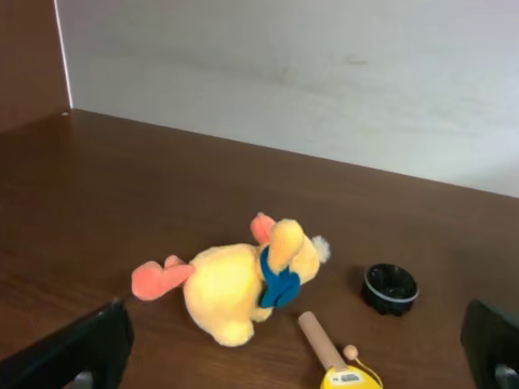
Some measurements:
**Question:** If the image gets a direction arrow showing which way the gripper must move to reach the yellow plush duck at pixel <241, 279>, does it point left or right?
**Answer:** Left

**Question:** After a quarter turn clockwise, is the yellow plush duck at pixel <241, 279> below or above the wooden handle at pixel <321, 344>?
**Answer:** Above

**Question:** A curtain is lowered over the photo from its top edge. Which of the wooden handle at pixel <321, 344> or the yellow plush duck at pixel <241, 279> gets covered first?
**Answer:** The yellow plush duck

